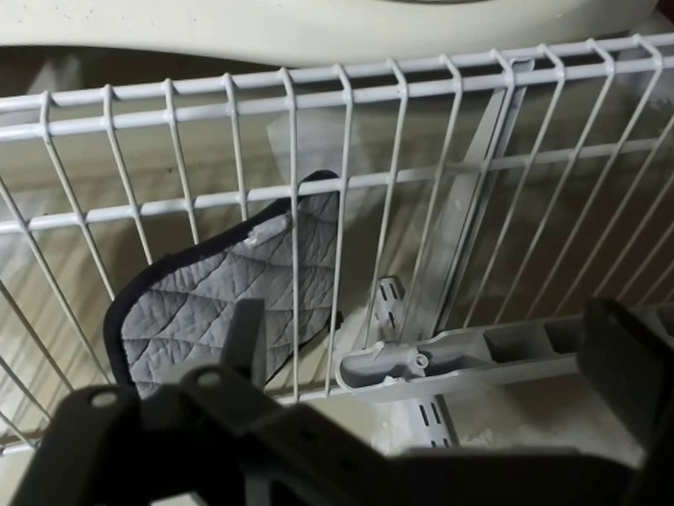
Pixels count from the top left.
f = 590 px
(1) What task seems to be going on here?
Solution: Possibly reaching for the quilted pad
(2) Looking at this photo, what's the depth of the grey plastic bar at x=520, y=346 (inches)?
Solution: Approx. 17.3 inches.
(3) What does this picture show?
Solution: A quilted grey pad with black edging sits by a white wire rack, with dark gripper parts in the foreground.
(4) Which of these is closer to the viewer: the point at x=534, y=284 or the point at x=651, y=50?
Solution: The point at x=651, y=50.
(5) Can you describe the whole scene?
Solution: A white wire rack runs across the view, with a grey quilted pad trimmed in black beside it. A pale plastic bar and slotted metal strips are to the right of the pad, and a smooth cream-coloured surface curves along the top. Dark, blurry gripper parts fill the bottom of the view.
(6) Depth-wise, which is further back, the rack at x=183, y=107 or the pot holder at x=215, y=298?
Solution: The pot holder.
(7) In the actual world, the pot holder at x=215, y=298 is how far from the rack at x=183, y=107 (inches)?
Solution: Approx. 4.0 inches.
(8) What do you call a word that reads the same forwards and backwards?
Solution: A palindrome
